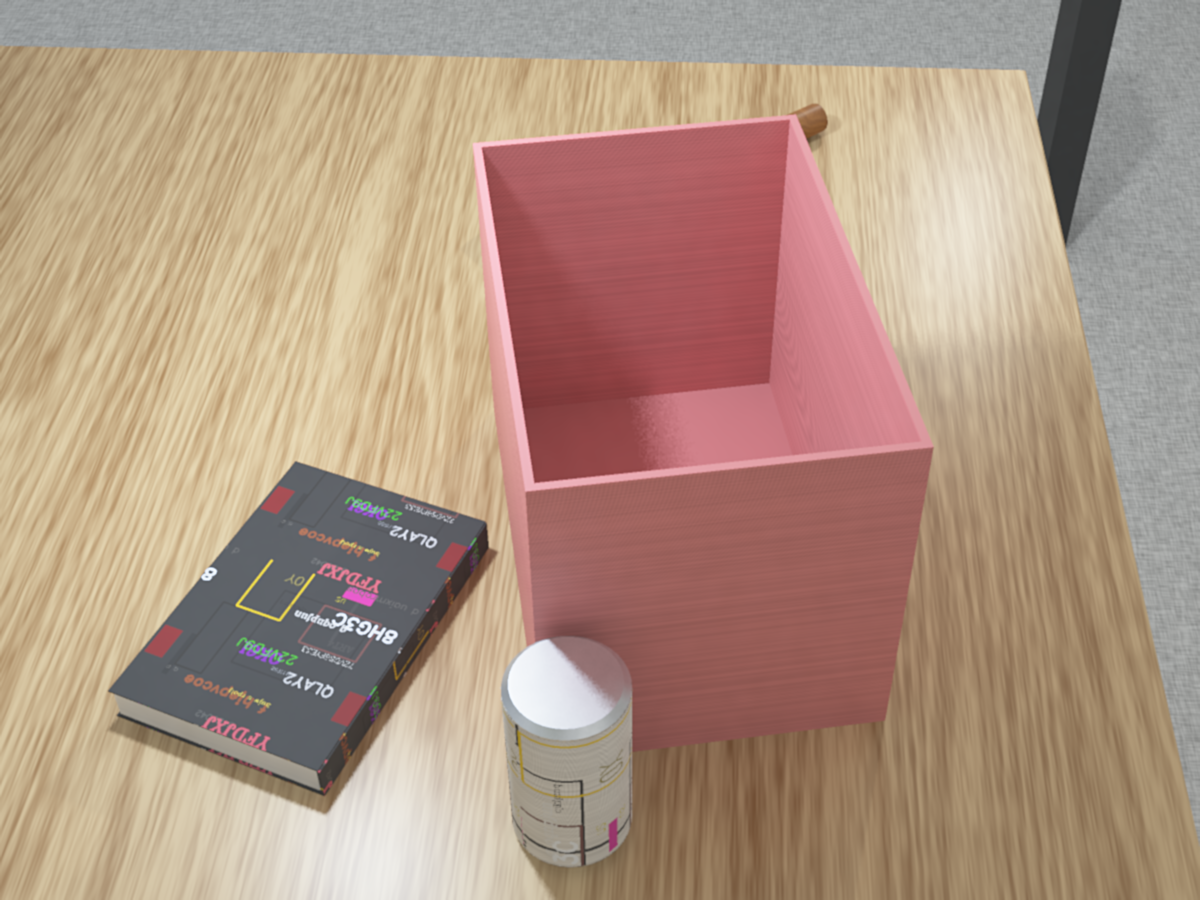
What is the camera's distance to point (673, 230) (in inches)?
41.49

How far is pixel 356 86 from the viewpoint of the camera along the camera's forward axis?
1.46 metres

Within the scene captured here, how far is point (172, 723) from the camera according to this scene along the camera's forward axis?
94.0cm

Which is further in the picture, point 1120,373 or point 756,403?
point 1120,373

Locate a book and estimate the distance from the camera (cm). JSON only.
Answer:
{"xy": [303, 626], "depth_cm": 97.5}

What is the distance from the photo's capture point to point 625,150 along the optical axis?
1.01m

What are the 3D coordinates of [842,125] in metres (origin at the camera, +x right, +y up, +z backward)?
(0.207, 0.277, -1.400)

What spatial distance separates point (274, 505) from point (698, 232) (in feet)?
1.06

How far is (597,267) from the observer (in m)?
1.07

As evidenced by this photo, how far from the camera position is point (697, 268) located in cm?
107.8

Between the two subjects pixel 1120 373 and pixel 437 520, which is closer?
pixel 437 520

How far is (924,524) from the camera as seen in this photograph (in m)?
1.06

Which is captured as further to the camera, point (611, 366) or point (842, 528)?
point (611, 366)

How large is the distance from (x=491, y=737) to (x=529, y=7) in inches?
102.60

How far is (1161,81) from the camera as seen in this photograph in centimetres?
308.9

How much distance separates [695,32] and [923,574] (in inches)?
94.08

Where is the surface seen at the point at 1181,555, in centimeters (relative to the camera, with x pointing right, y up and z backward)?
(79.0, -14.3, -222.4)

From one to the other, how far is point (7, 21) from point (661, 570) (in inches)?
114.85
